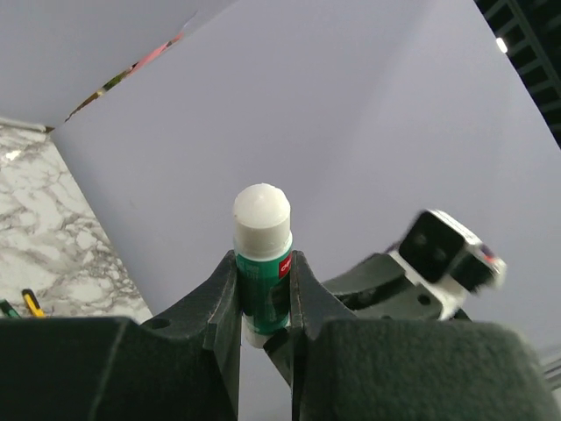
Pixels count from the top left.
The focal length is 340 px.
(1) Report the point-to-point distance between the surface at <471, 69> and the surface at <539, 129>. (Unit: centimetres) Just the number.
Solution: 18.0
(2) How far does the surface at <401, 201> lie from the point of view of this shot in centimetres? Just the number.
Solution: 74.1
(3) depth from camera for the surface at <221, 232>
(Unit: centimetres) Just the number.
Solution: 80.3
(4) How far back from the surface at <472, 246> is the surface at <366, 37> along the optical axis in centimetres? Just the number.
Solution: 49.1
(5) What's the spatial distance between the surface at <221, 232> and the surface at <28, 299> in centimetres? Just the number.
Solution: 38.2
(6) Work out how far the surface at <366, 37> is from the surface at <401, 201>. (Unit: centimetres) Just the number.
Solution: 35.4
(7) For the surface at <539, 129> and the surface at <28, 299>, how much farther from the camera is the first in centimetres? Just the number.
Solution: 14.1
